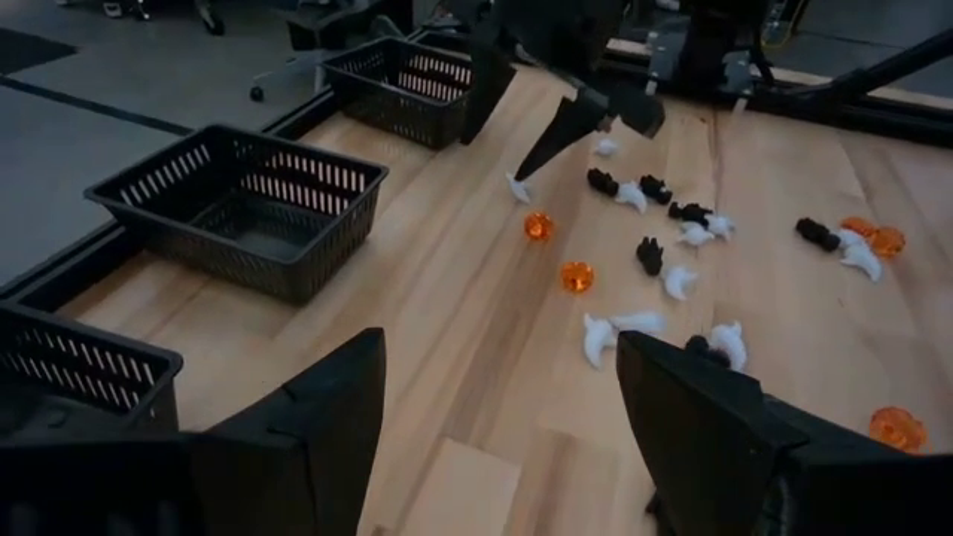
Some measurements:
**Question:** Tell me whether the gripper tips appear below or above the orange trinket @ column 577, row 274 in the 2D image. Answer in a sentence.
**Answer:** In the 2D image, the gripper tips are below the orange trinket @ column 577, row 274.

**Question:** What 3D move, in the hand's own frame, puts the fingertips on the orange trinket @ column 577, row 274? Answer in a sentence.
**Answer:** You'd move 5.6 centimetres to the right, 6.0 centimetres down and 21.8 centimetres forward.

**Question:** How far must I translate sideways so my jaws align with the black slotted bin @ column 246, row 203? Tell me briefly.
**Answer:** Around 19.7 centimetres to the left.

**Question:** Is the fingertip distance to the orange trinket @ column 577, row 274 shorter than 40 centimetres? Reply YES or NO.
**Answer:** YES.

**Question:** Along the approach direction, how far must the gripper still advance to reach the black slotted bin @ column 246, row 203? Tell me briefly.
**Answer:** Looks like 28.0 centimetres.

